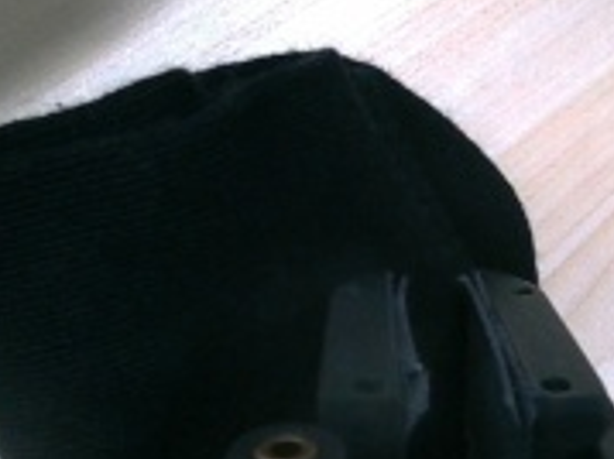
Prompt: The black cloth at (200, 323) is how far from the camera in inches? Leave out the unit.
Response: 3.9

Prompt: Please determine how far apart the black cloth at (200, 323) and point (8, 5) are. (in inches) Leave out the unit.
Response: 2.6

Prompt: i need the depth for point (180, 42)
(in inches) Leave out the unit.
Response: 5.2

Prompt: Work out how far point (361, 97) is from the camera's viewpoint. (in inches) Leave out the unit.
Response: 4.1

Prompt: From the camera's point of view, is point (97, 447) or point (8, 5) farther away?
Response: point (8, 5)

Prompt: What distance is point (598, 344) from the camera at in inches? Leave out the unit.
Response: 5.3

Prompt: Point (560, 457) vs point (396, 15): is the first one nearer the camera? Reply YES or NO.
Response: YES

